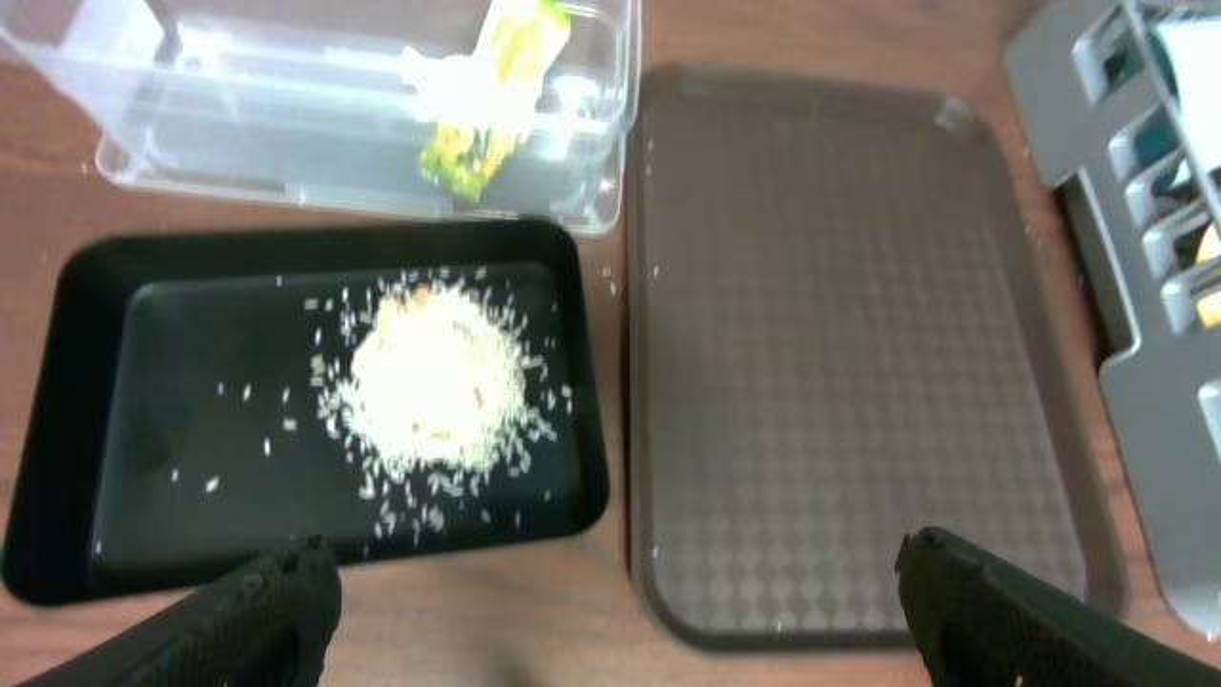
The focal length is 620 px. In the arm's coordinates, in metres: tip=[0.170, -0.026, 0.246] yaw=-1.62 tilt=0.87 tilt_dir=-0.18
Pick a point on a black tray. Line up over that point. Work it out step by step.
Black tray: pixel (180, 317)
Going straight down, the gripper lands at: (533, 597)
Gap right in the image ≈ -0.212 m
Gap up in the image ≈ 0.146 m
Image right, in the arm's axes = (cos(yaw), sin(yaw)) = (cos(-1.62), sin(-1.62)) = (-0.049, -0.999)
Image up, in the arm's axes = (-sin(yaw), cos(yaw)) = (0.999, -0.049)
Move = gap right · image right + gap up · image up = -0.212 · (-0.049, -0.999) + 0.146 · (0.999, -0.049) = (0.156, 0.205) m
New position = tip + move = (0.170, -0.026) + (0.156, 0.205) = (0.326, 0.179) m
Distance to move = √(0.156² + 0.205²) = 0.258 m
Lined up before the move (within 0.02 m)? 0.258 ≥ 0.02, so no
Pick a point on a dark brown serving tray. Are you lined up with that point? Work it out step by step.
Dark brown serving tray: pixel (853, 416)
Going straight down, the gripper lands at: (533, 597)
Gap right in the image ≈ 0.195 m
Gap up in the image ≈ 0.109 m
Image right, in the arm's axes = (cos(yaw), sin(yaw)) = (cos(-1.62), sin(-1.62)) = (-0.049, -0.999)
Image up, in the arm's axes = (-sin(yaw), cos(yaw)) = (0.999, -0.049)
Move = gap right · image right + gap up · image up = 0.195 · (-0.049, -0.999) + 0.109 · (0.999, -0.049) = (0.099, -0.200) m
New position = tip + move = (0.170, -0.026) + (0.099, -0.200) = (0.269, -0.226) m
Distance to move = √(0.099² + (-0.200)²) = 0.223 m
Lined up (within 0.02 m)? 0.223 ≥ 0.02, so no
